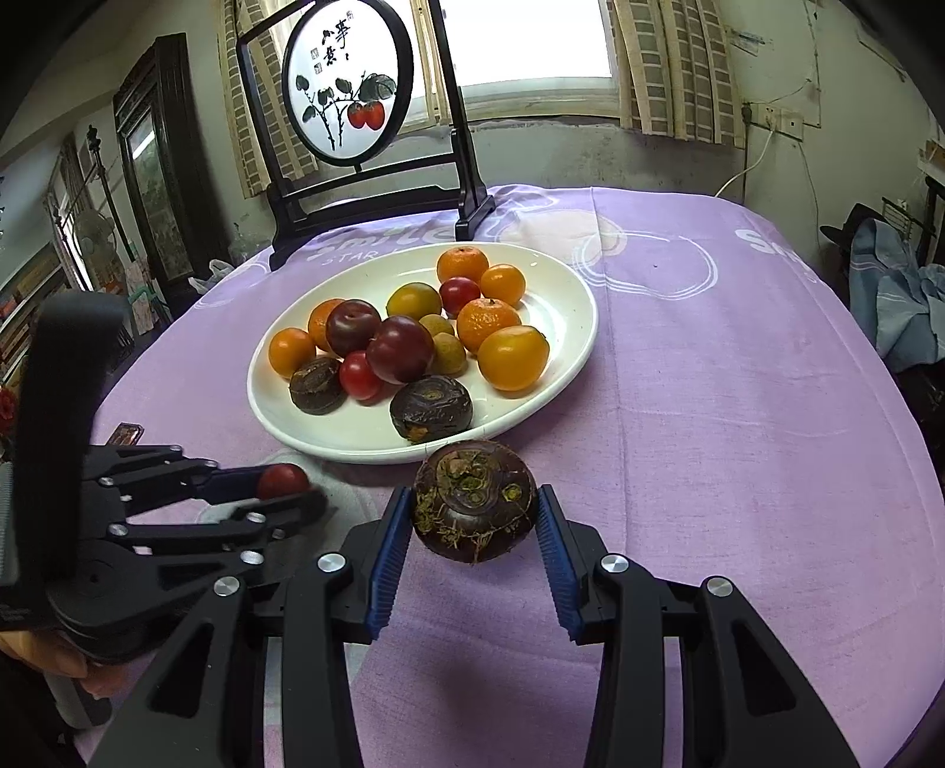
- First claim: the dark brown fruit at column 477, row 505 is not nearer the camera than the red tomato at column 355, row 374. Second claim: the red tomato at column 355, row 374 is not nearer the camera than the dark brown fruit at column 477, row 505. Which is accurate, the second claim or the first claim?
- The second claim
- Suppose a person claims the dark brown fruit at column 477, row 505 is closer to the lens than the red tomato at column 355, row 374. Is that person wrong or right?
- Right
